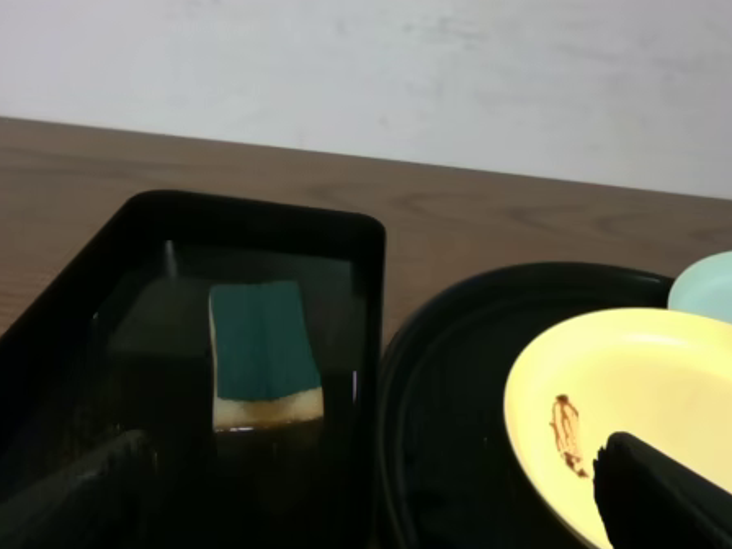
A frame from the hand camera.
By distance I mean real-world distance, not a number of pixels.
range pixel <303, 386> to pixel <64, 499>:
20 cm.
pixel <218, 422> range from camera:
27 cm.
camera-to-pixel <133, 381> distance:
30 cm.
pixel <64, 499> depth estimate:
7 cm.
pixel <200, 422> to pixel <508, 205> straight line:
38 cm.
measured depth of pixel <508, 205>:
54 cm.
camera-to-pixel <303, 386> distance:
27 cm.
